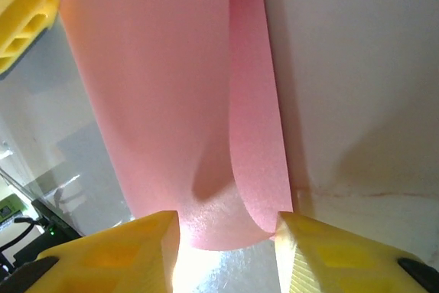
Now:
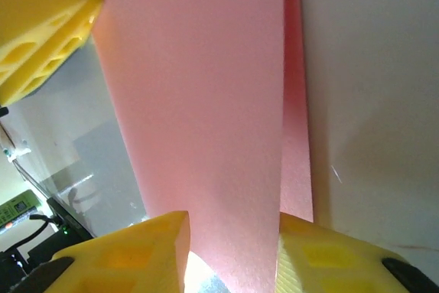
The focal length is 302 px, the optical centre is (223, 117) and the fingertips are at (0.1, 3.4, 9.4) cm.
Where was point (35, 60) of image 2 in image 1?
out of view
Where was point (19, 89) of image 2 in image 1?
out of view
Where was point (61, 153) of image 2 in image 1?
[44, 155]
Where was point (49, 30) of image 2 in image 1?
out of view
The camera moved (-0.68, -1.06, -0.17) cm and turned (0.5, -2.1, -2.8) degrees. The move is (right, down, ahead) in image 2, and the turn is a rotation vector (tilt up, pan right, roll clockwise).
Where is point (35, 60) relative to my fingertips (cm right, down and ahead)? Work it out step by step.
Same point in image 1: out of view, so can't triangulate
Depth: about 10.9 cm
Right of the camera = (x - centre x) * depth / focal length = (35 - 223) * 10.9 / 302 = -6.8 cm
Down from the camera = (y - centre y) * depth / focal length = (60 - 117) * 10.9 / 302 = -2.1 cm
From the fingertips = (right, down, depth) - fingertips = (-6.8, -2.1, 10.9) - (0.1, 3.4, 9.4) = (-6.9, -5.5, 1.5) cm
Would the fingertips close on that exact spot? no
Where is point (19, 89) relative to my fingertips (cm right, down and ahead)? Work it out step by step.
Same point in image 1: out of view, so can't triangulate
Depth: about 11.4 cm
Right of the camera = (x - centre x) * depth / focal length = (19 - 223) * 11.4 / 302 = -7.7 cm
Down from the camera = (y - centre y) * depth / focal length = (89 - 117) * 11.4 / 302 = -1.1 cm
From the fingertips = (right, down, depth) - fingertips = (-7.7, -1.1, 11.4) - (0.1, 3.4, 9.4) = (-7.8, -4.5, 2.0) cm
Would the fingertips close on that exact spot? no
